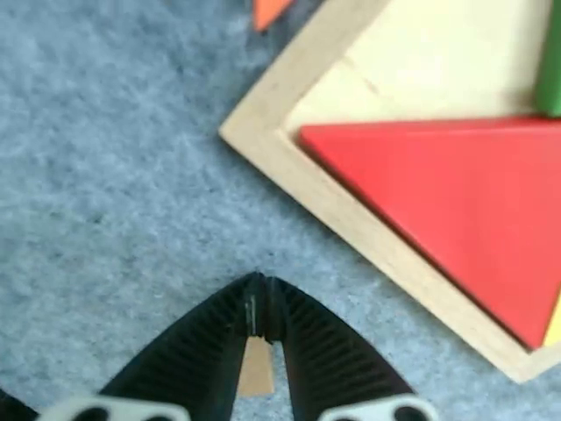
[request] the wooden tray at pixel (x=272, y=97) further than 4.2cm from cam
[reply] yes
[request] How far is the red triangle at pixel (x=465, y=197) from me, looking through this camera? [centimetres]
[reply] 9.5cm
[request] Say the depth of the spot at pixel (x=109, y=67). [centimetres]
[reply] 9.1cm
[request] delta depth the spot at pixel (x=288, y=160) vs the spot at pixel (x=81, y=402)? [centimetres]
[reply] 2.3cm
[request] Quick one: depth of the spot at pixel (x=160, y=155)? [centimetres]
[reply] 10.1cm
